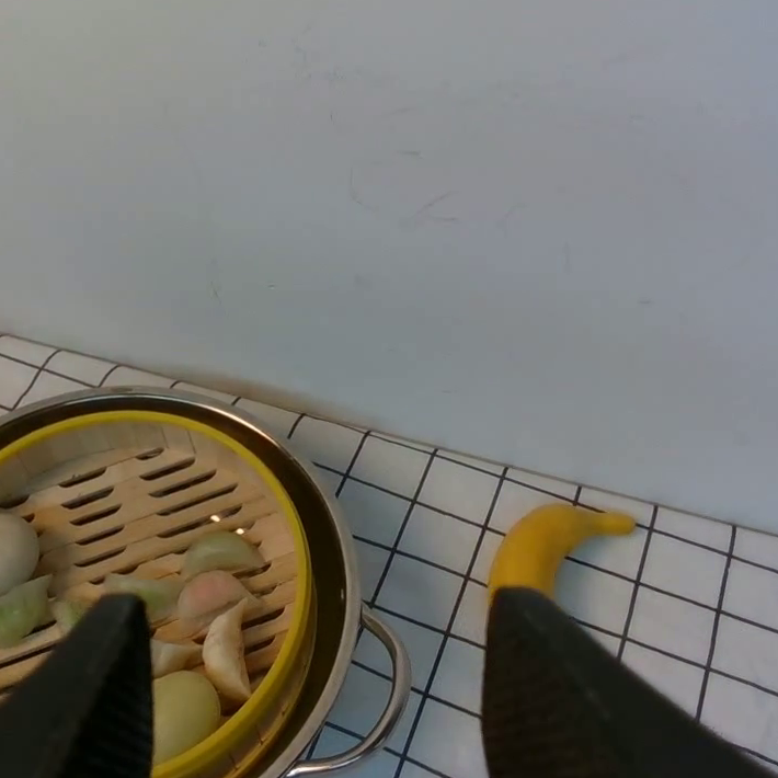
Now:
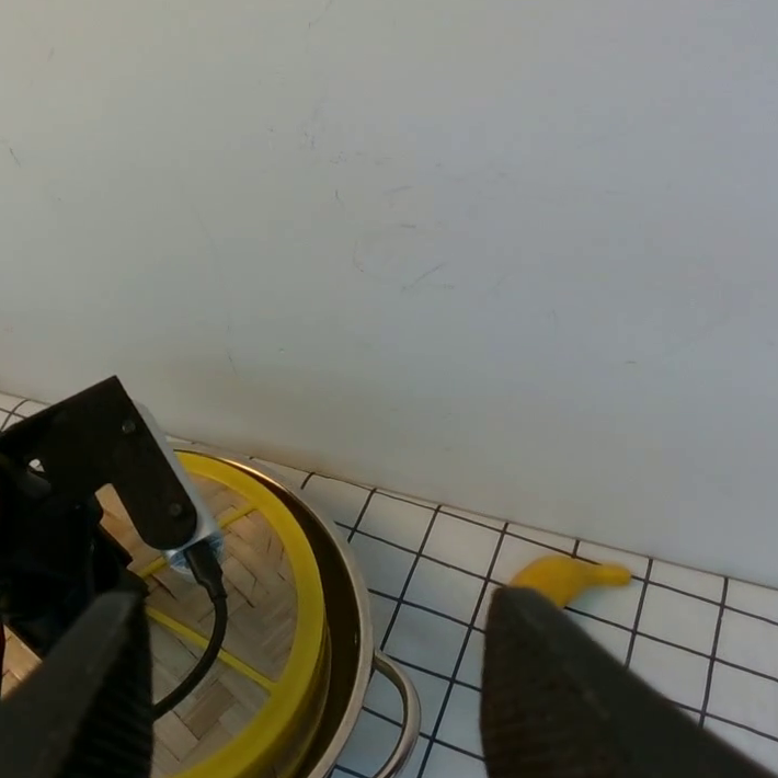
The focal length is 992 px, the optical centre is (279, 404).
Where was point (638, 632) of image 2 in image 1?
[641, 583]
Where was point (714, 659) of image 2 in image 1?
[720, 611]
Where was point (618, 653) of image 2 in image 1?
[620, 605]
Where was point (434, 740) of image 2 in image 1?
[427, 695]
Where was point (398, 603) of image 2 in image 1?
[391, 553]
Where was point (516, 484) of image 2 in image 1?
[517, 428]
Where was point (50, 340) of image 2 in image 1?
[24, 272]
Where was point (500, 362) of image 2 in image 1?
[503, 301]
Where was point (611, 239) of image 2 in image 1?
[630, 169]
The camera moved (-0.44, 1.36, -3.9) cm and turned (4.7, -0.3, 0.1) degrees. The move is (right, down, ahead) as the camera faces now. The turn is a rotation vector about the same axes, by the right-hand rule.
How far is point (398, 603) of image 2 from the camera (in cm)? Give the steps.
In image 1: (391, 553)
Lens distortion: small
Corrected for the turn = (391, 553) rotated by (-4.7, 0.3, -0.1) degrees = (398, 637)
Disparity in y = 637 - 603 = 34 px
Pixels from centre = 637 - 404 = 233 px
Depth = (focal length × move down - pixels from centre × move ahead) / disparity = (992 × 1.36 - 233 × (-3.9)) / 34 = (1349.12 - (-908.7)) / 34 = 2257.82 / 34 = 66.4 cm
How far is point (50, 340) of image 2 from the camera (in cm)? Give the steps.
In image 1: (24, 272)
Lens distortion: small
Corrected for the turn = (24, 272) rotated by (-4.7, 0.3, -0.1) degrees = (31, 355)
Disparity in x = 31 - 50 = -19 px
Pixels from centre = 31 - 279 = -248 px
Depth = (focal length × move right - pixels from centre × move ahead) / disparity = (992 × (-0.44) - (-248) × (-3.9)) / (-19) = (-436.48 - 967.2) / (-19) = -1403.68 / (-19) = 73.9 cm
